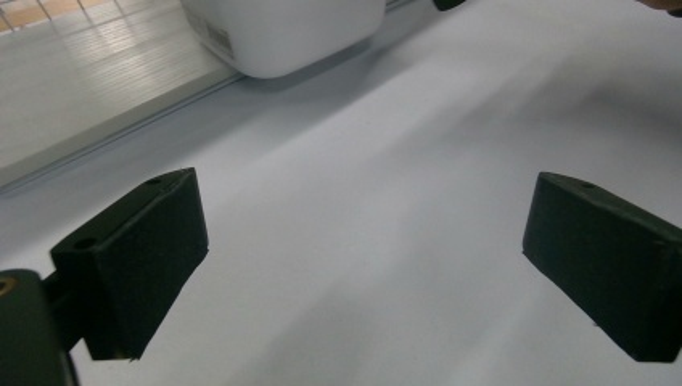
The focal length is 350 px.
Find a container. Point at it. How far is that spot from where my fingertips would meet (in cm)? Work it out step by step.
Where the fingertips would meet: pixel (372, 199), depth ≈ 11.2 cm
Container: pixel (280, 31), depth ≈ 19.2 cm
Ahead = object depth - fingertip depth = 19.2 - 11.2 = 8.0 cm
Right of the fingertips ≈ -4.3 cm
Down from the fingertips ≈ -9.1 cm
Straight-line distance = sqrt(ahead^2 + right^2 + down^2) = sqrt(8.0^2 + (-4.3)^2 + (-9.1)^2) = 12.9 cm
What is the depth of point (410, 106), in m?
0.225
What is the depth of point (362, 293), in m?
0.148
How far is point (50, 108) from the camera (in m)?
0.204
